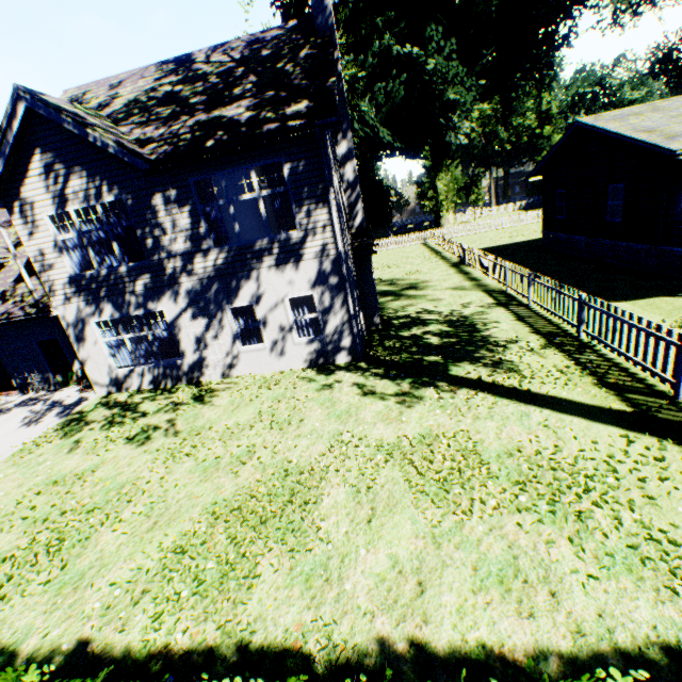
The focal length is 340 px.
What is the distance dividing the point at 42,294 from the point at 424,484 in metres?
14.1

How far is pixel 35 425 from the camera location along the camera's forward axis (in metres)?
11.3

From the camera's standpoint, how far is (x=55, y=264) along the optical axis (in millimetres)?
11195

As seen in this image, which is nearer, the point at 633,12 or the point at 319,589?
the point at 319,589

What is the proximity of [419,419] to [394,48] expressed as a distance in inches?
1325

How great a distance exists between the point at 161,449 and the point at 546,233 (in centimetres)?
2458

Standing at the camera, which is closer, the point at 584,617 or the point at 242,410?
the point at 584,617

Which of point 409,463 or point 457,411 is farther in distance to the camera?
point 457,411

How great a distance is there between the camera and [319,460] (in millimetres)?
6918

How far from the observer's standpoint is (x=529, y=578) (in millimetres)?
4203

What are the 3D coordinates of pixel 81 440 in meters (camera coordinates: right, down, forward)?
(-7.44, 2.86, 9.78)

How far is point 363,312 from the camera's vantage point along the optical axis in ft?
45.8

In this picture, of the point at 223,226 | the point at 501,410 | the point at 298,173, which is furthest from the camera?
the point at 223,226

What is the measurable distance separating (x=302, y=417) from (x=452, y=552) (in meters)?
4.85

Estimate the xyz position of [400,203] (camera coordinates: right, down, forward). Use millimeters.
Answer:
(13604, -31743, 78438)

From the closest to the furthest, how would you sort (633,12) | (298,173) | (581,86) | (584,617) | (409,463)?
(584,617) → (409,463) → (298,173) → (633,12) → (581,86)

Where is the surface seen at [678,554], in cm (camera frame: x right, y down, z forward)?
(409, 259, 413)

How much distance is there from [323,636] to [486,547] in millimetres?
2384

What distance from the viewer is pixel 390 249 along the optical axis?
127ft

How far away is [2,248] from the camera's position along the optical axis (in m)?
13.7

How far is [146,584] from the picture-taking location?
5.11 meters

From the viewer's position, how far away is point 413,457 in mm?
6562

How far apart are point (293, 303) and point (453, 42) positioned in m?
28.7
